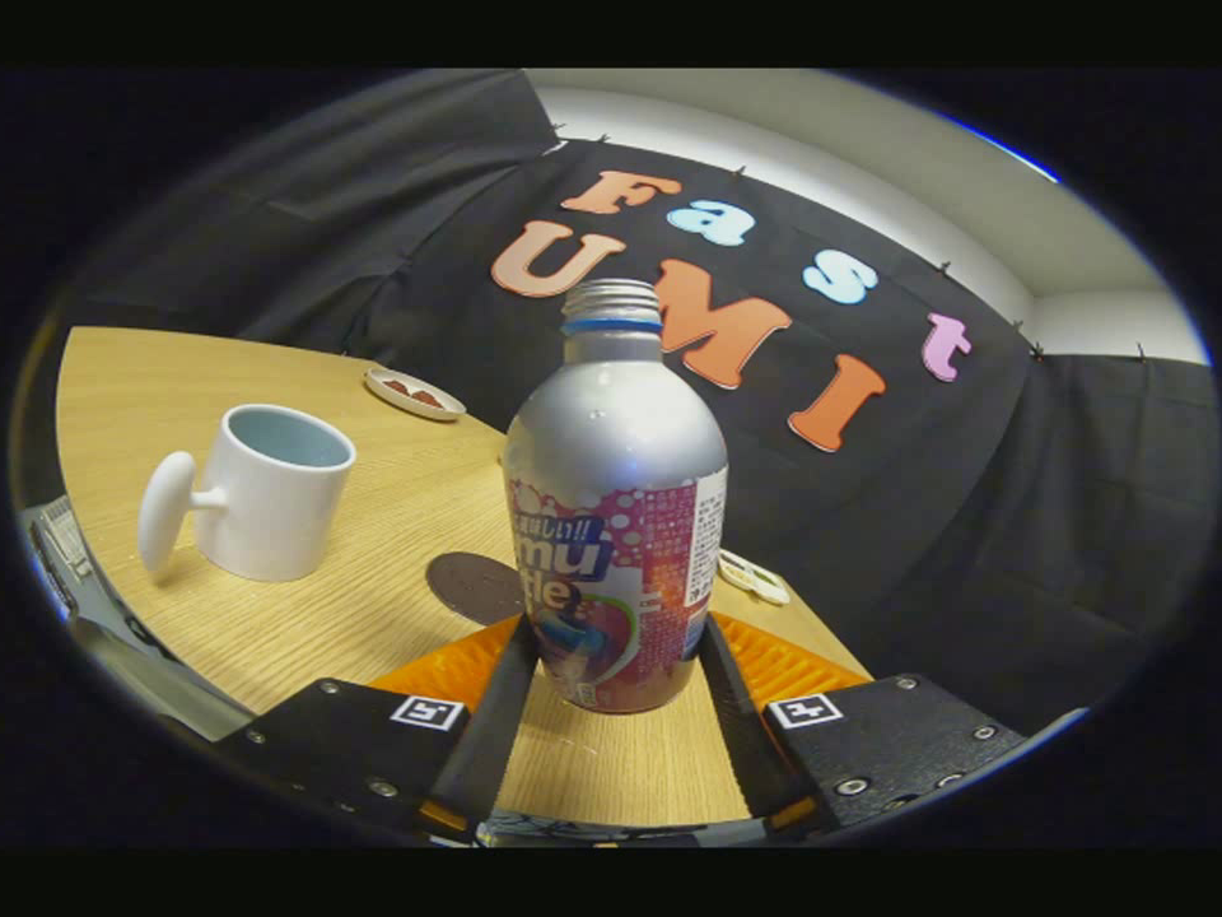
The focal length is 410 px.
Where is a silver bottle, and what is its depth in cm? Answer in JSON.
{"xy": [615, 508], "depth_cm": 9.9}
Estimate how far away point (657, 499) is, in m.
0.099
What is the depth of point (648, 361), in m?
0.110
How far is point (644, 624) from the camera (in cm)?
11.1
